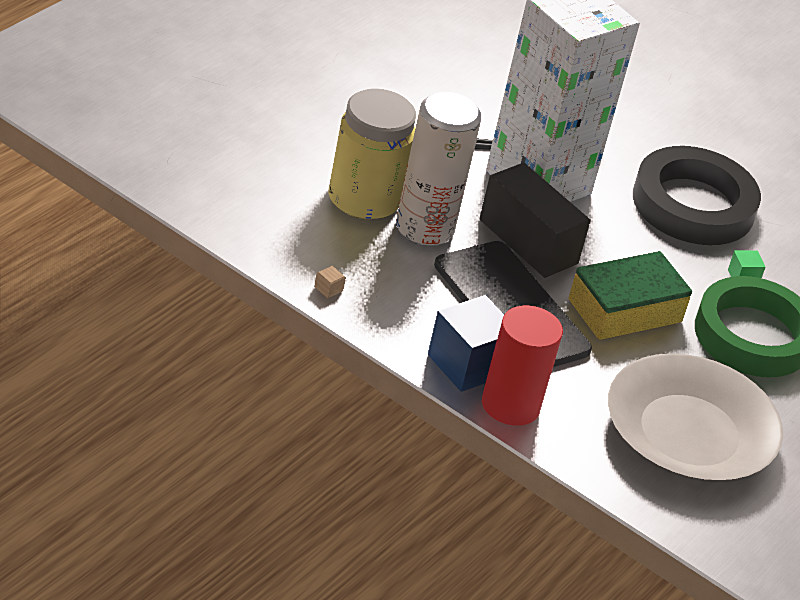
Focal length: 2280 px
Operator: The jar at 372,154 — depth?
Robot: Estimated at 6 ft.
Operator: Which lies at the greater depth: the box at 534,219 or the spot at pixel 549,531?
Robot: The spot at pixel 549,531 is deeper.
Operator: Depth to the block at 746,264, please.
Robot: About 7 ft from the camera.
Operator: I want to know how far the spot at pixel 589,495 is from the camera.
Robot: I'd estimate 6 ft.
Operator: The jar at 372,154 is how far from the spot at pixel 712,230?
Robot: 1 ft
